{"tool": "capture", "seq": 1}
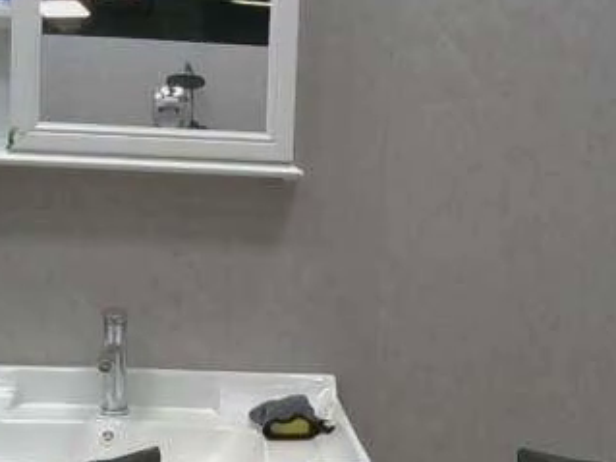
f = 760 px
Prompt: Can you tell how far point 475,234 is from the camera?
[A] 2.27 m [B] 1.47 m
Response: B

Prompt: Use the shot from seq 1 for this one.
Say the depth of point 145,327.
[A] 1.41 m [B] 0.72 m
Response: A

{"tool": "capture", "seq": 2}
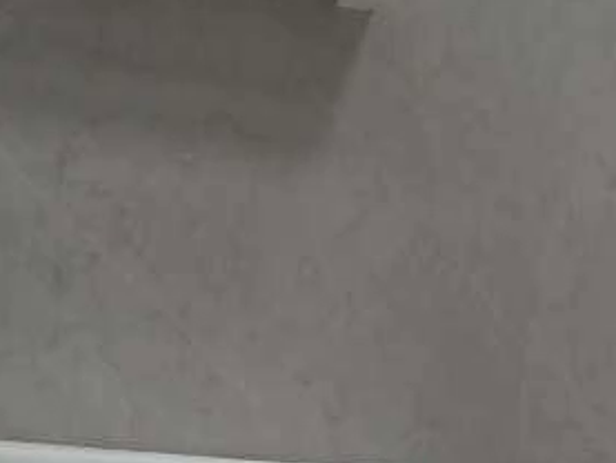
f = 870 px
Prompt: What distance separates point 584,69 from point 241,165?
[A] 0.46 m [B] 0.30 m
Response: B

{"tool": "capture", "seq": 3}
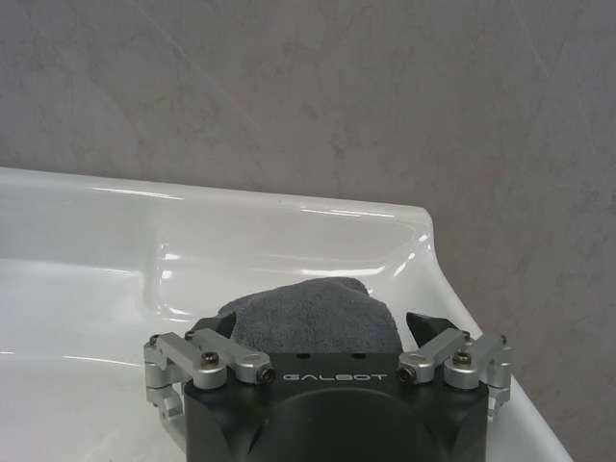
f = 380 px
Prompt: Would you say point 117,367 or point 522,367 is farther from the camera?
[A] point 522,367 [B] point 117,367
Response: A

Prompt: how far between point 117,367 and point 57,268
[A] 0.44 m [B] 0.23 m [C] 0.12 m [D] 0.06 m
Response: C

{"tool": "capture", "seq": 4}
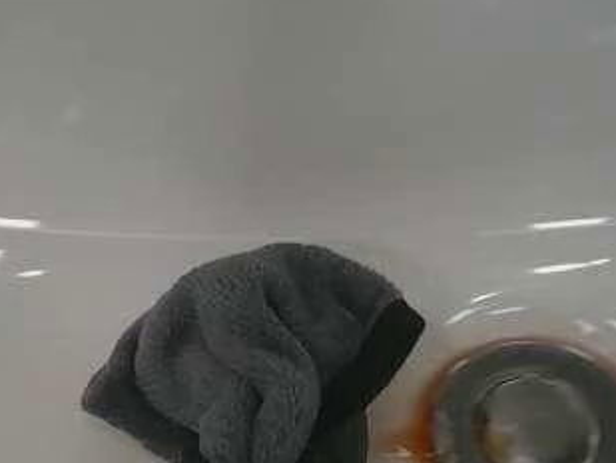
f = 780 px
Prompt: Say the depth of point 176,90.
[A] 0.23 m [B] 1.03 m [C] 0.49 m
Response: A

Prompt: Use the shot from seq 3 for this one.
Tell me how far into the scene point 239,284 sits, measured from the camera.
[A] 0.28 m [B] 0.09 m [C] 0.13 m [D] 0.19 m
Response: A

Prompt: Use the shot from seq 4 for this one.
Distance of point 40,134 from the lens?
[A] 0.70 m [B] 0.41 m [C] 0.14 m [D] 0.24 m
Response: D

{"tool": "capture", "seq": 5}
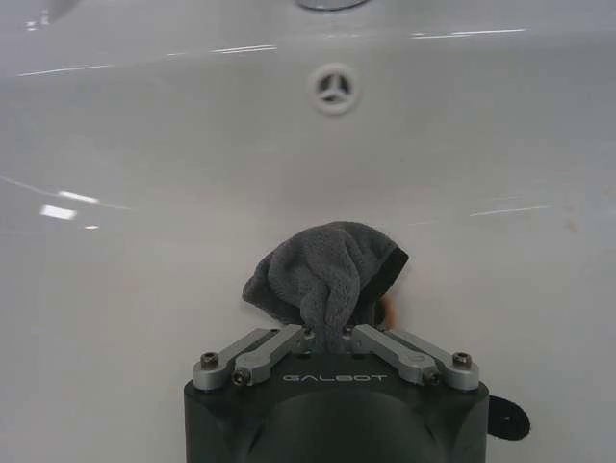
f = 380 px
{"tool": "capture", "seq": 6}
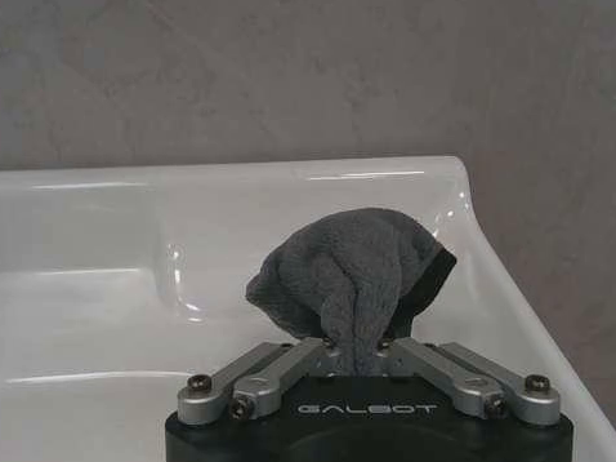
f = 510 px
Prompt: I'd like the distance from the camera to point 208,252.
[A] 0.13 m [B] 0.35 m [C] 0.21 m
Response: B

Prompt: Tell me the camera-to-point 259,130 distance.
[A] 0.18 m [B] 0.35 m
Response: B

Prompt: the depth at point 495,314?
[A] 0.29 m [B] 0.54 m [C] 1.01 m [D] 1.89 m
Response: A

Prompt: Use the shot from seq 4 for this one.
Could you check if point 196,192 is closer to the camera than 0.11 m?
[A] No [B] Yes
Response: A

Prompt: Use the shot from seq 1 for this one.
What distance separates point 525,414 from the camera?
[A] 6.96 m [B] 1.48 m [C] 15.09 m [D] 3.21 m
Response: B

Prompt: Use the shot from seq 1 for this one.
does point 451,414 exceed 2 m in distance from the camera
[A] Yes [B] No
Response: B

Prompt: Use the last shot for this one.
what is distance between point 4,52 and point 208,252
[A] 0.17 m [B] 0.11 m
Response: A

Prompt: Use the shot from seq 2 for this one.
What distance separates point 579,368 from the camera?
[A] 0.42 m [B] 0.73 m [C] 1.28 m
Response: B

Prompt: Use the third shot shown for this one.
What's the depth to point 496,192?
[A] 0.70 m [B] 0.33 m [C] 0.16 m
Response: B

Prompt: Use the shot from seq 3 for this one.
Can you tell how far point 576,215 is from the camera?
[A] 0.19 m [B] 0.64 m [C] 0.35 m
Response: C

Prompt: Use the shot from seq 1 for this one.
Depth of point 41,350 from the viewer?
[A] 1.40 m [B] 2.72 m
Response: A

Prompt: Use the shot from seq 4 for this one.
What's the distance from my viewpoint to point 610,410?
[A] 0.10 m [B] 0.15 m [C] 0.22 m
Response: C

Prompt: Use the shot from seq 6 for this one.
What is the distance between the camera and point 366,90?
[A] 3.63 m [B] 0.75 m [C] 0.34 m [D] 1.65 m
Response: C

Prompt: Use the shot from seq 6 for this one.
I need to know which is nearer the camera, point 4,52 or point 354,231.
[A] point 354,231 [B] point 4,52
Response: A

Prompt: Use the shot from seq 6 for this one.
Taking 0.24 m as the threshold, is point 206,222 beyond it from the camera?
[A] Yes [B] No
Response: A

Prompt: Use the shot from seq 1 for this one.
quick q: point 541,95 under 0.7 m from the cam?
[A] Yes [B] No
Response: B

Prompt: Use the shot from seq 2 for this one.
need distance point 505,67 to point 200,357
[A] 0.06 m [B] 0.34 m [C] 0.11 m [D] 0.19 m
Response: B

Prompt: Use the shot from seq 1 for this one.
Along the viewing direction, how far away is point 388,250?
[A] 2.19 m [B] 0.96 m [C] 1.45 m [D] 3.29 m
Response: C

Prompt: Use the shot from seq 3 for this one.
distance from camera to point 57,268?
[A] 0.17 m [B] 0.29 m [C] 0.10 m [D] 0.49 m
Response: B

